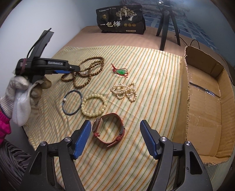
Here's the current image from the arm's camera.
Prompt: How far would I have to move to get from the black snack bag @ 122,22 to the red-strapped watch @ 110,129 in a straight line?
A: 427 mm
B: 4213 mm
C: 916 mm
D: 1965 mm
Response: A: 427 mm

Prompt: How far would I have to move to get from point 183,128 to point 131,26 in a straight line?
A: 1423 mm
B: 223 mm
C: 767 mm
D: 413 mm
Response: D: 413 mm

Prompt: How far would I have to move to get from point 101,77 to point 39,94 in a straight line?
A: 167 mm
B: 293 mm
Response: A: 167 mm

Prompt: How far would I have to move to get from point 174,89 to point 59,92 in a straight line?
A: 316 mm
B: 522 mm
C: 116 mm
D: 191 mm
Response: A: 316 mm

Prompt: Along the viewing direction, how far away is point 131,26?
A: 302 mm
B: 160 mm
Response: A: 302 mm

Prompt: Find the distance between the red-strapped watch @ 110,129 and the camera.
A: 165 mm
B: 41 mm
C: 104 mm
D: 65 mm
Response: A: 165 mm

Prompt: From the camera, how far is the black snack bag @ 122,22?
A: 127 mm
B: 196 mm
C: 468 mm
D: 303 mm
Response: D: 303 mm

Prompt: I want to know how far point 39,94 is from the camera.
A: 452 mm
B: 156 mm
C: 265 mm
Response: B: 156 mm

